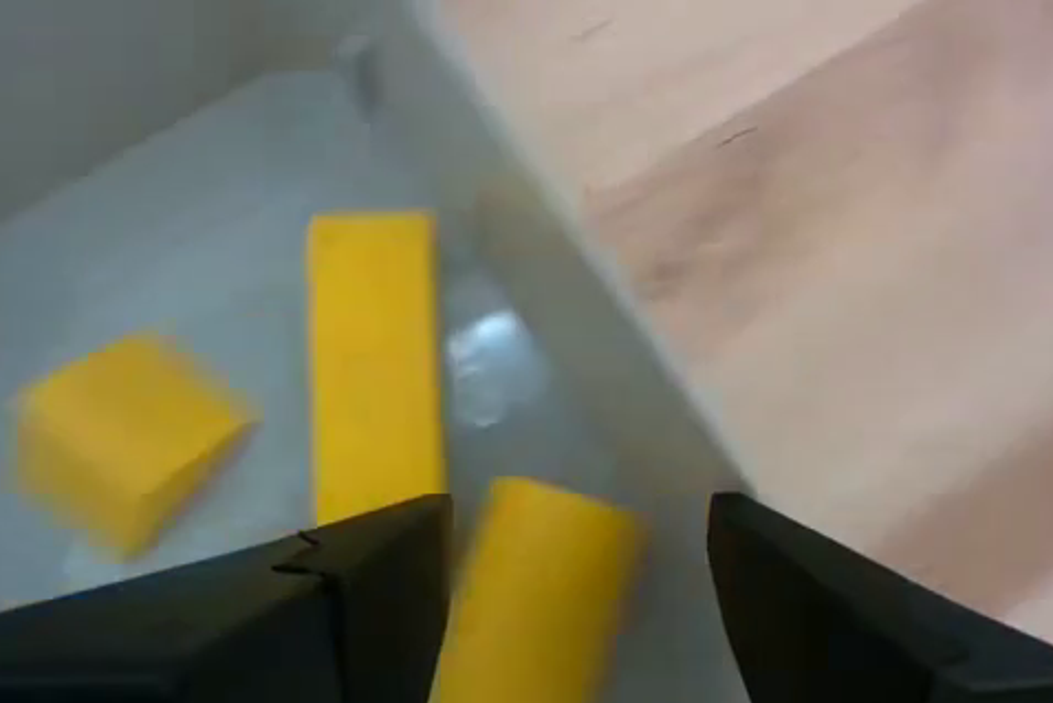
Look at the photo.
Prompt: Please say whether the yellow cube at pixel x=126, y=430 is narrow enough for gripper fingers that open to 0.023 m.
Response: No

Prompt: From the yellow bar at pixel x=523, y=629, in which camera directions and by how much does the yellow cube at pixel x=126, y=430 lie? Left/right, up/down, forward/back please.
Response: 0.075 m to the left, 0.032 m up, 0.016 m forward

